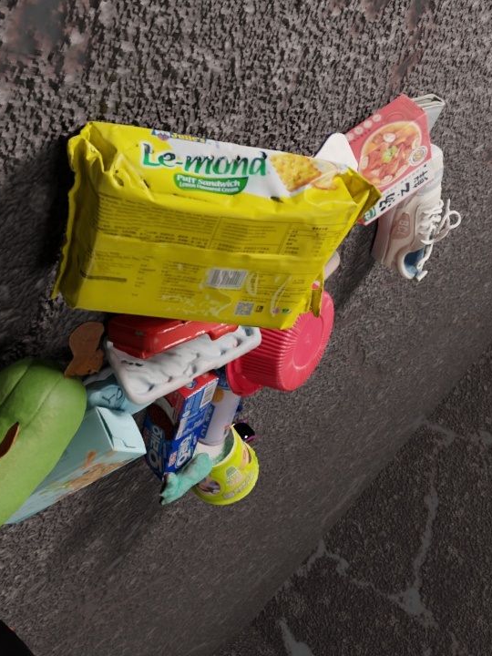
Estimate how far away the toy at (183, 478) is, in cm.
112.6
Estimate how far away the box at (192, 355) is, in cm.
88.5
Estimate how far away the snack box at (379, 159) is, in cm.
93.1
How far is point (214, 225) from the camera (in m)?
0.636
